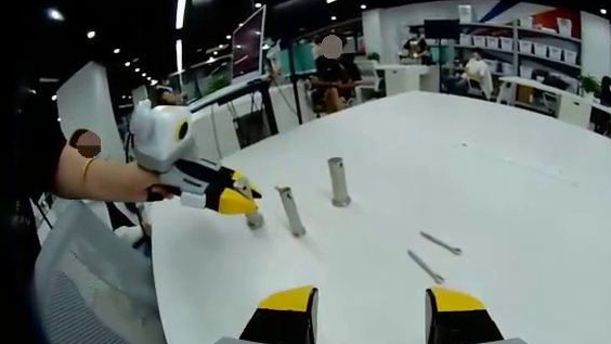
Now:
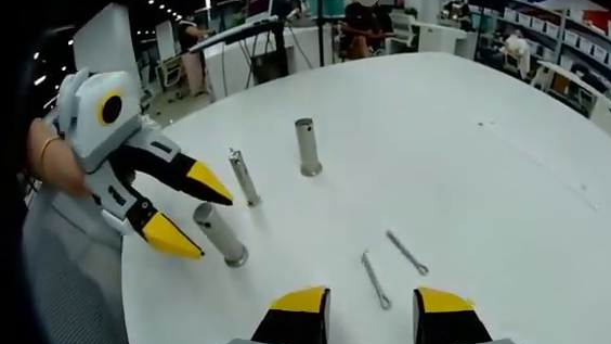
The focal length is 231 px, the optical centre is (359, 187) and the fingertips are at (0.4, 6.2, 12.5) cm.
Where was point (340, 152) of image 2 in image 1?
[361, 185]
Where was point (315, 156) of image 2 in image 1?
[345, 189]
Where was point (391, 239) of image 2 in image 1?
[426, 237]
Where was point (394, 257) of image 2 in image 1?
[433, 248]
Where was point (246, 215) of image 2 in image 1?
[296, 244]
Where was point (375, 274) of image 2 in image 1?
[423, 261]
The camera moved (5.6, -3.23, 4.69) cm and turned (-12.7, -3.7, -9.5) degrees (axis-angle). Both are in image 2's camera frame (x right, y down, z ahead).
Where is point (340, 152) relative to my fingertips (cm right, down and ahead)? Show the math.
Match in image 1: (361, 185)
Lens distortion: small
Without the rotation = (361, 185) rotated by (12.7, 3.7, 9.5) degrees = (381, 135)
Disparity in x = 381 − 340 = 41 px
Pixels from centre = 381 − 359 = 22 px
Depth = (focal length × move right − pixels from centre × move ahead) / disparity = (231 × 5.6 − 22 × 4.69) / 41 = (1293.6 − 103.18) / 41 = 1190.42 / 41 = 29.0 cm
Right of the camera = (x − centre x) × depth / focal length = (340 − 359) × 29.0 / 231 = -2.4 cm
Down from the camera = (y − centre y) × depth / focal length = (152 − 187) × 29.0 / 231 = -4.4 cm
Offset = (right, down, depth) − fingertips = (-2.4, -4.4, 29.0) − (0.4, 6.2, 12.5) = (-2.8, -10.6, 16.5) cm
Between the fingers? no
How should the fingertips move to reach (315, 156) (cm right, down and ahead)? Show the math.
Match in image 1: (345, 189)
Lens distortion: small
Without the rotation = (345, 189) rotated by (12.7, 3.7, 9.5) degrees = (364, 136)
Disparity in x = 364 − 315 = 49 px
Pixels from centre = 364 − 359 = 5 px
Depth = (focal length × move right − pixels from centre × move ahead) / disparity = (231 × 5.6 − 5 × 4.69) / 49 = (1293.6 − 23.45) / 49 = 1270.15 / 49 = 25.9 cm
Right of the camera = (x − centre x) × depth / focal length = (315 − 359) × 25.9 / 231 = -4.9 cm
Down from the camera = (y − centre y) × depth / focal length = (156 − 187) × 25.9 / 231 = -3.5 cm
Offset = (right, down, depth) − fingertips = (-4.9, -3.5, 25.9) − (0.4, 6.2, 12.5) = (-5.3, -9.7, 13.4) cm
Between the fingers? no
